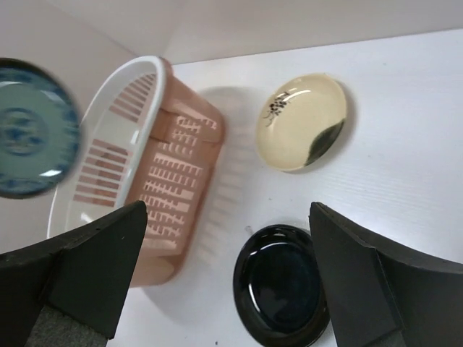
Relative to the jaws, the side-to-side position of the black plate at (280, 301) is 5.9 centimeters right.
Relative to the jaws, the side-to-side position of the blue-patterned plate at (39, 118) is 21.1 centimeters left.
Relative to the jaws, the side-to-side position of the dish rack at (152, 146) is 11.8 centimeters left.
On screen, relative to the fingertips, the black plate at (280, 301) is lower.
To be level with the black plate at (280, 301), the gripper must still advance 2.2 centimeters.
